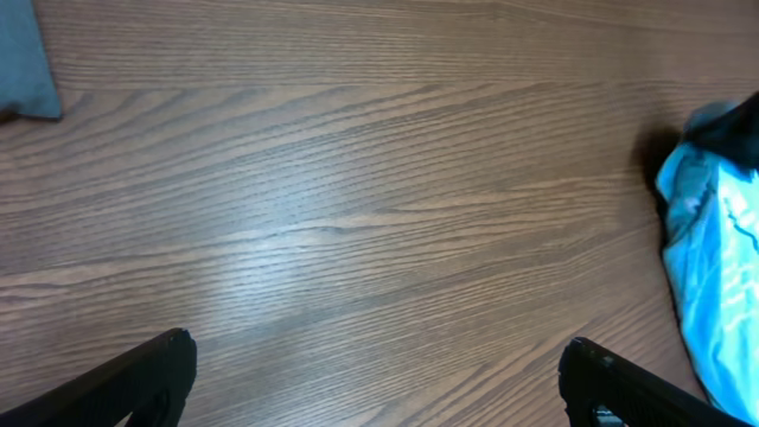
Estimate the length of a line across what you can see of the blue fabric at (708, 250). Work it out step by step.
Real span ≈ 29.9 cm
Edges: (708, 152), (708, 392)
Span in the image = 392 - 152 = 240 px
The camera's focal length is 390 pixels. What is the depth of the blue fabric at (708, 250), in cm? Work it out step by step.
Depth = focal length × real span / span in the image = 390 × 29.9 / 240 = 48.6 cm
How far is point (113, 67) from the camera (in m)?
0.285
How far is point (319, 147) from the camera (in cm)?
33.9
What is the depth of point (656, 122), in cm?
54.7
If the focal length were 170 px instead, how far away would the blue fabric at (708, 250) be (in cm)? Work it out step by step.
Depth = focal length × real span / span in the image = 170 × 29.9 / 240 = 21.2 cm
